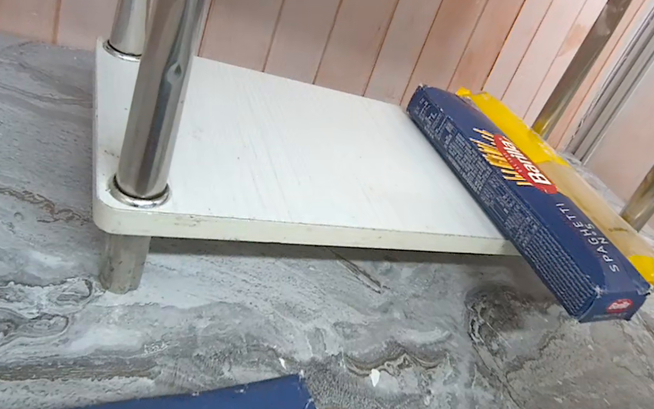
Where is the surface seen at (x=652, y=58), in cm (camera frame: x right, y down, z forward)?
(53.9, -22.5, 78.3)

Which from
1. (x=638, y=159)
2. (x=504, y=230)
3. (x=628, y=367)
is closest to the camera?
(x=504, y=230)

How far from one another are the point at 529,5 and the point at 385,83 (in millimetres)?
234

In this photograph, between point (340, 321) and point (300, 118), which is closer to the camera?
point (340, 321)

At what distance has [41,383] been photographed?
26.3 centimetres

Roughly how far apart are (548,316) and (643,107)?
547 millimetres

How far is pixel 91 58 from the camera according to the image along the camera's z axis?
496mm

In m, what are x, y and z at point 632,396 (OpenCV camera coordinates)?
(0.254, 0.149, 0.404)

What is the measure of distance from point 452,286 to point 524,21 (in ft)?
1.48

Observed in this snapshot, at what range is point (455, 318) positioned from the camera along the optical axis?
1.304 feet

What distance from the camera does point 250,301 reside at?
34.2 cm

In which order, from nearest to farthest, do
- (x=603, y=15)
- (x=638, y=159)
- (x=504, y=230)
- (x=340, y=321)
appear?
(x=340, y=321)
(x=504, y=230)
(x=603, y=15)
(x=638, y=159)

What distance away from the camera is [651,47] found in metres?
0.78

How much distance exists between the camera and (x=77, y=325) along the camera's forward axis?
29.2 cm

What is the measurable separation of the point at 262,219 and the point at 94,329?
0.10 m

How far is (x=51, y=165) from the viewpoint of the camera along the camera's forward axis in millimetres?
376

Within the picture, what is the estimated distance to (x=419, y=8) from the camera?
24.90 inches

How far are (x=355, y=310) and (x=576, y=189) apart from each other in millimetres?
247

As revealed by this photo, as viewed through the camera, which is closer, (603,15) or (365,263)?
(365,263)

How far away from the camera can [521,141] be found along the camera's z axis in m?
0.51

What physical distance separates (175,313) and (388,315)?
0.14 meters

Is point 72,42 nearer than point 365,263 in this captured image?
No

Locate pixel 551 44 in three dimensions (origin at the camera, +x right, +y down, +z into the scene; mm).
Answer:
(344, -229, 742)
